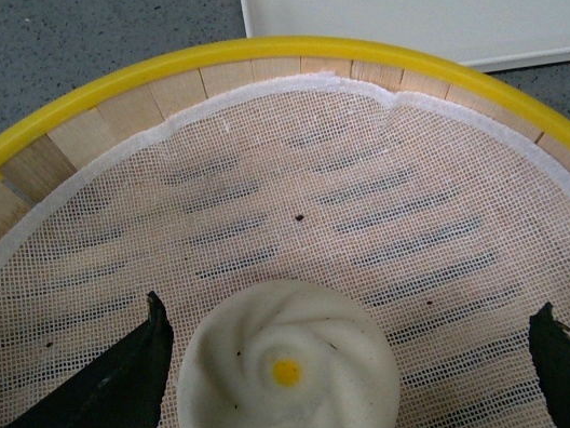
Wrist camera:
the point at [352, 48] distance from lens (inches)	5.6
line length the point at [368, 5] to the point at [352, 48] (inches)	5.2
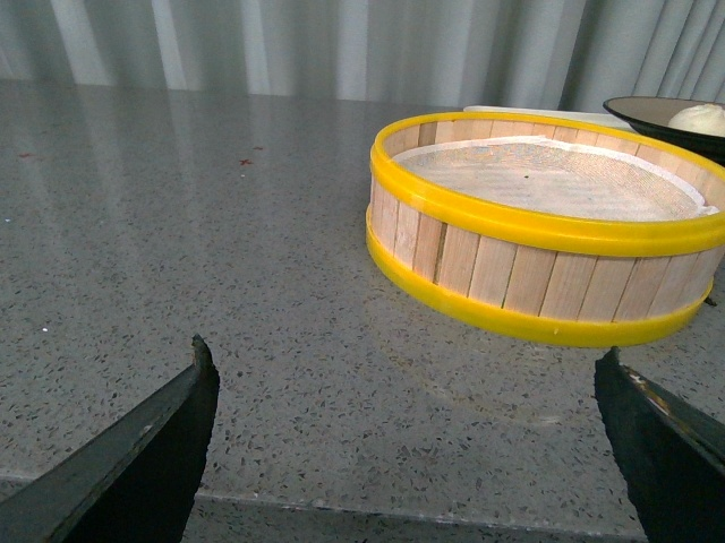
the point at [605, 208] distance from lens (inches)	12.3
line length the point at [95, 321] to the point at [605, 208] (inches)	12.8
